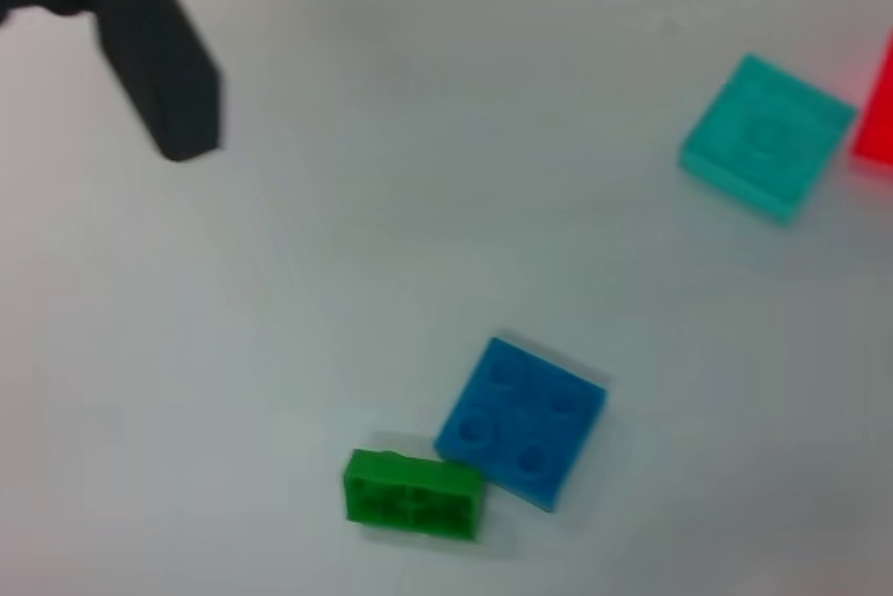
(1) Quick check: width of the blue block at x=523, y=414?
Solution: 31 millimetres
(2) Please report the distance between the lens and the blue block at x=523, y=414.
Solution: 234 millimetres
